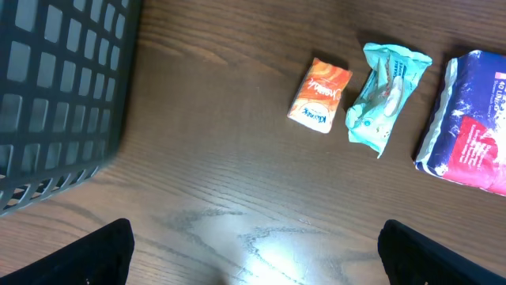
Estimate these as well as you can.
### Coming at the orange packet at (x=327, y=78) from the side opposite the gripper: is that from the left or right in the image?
right

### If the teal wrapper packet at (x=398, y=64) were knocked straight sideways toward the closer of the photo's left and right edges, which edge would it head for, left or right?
right

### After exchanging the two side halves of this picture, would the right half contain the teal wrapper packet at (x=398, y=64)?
no

